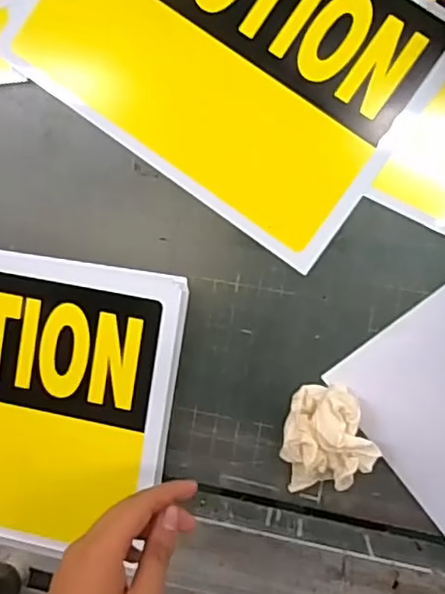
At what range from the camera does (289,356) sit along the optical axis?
1.735ft

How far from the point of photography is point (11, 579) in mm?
538

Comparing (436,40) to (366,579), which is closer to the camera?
(436,40)

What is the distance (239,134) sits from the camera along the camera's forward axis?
1.677 feet

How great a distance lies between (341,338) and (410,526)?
17.2 centimetres

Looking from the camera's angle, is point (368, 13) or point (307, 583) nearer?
point (368, 13)

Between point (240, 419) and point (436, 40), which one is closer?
point (436, 40)

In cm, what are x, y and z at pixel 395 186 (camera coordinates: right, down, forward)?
(15.1, -9.6, 49.9)

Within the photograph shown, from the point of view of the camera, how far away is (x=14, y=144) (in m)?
0.54

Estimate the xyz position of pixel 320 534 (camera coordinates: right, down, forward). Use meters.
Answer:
(0.091, 0.217, 0.567)

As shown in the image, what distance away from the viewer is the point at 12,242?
1.816ft

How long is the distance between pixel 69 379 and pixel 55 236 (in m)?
0.13

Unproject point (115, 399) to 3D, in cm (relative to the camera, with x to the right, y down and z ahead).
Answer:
(-9.5, 9.0, 53.9)

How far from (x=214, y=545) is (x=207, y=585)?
33mm

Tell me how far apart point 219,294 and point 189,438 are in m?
0.14

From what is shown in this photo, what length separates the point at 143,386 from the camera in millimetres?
533

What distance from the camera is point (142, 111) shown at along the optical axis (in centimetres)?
51.8

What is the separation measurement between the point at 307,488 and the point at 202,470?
0.315 ft

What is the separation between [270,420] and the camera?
21.23 inches

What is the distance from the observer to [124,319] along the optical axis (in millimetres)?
529

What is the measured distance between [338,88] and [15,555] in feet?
1.67
